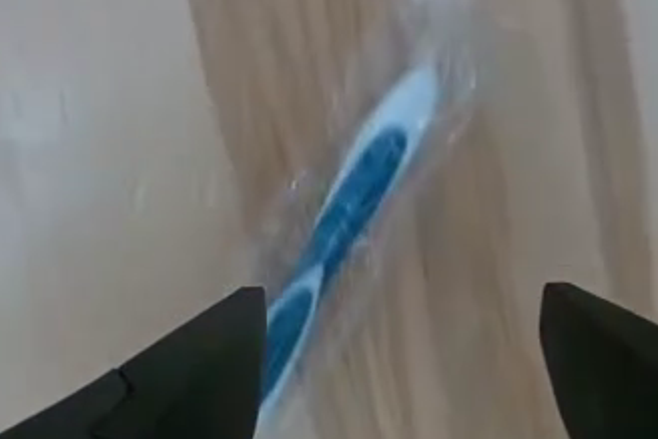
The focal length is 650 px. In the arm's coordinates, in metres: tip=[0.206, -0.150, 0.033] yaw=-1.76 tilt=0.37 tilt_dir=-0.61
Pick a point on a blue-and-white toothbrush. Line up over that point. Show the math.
Blue-and-white toothbrush: pixel (380, 155)
Going straight down, the gripper lands at: (355, 254)
Offset right in the picture ≈ 0.006 m
Offset up in the picture ≈ 0.026 m
Picture right, in the arm's axes = (cos(yaw), sin(yaw)) = (cos(-1.76), sin(-1.76)) = (-0.188, -0.982)
Picture up, in the arm's axes = (-sin(yaw), cos(yaw)) = (0.982, -0.188)
Move = offset right × picture right + offset up × picture up = 0.006 × (-0.188, -0.982) + 0.026 × (0.982, -0.188) = (0.024, -0.011) m
Target = tip + move = (0.206, -0.150) + (0.024, -0.011) = (0.230, -0.161) m
Distance to move = √(0.024² + (-0.011)²) = 0.026 m
Lined up before moving (within 0.02 m)? 0.026 ≥ 0.02, so no
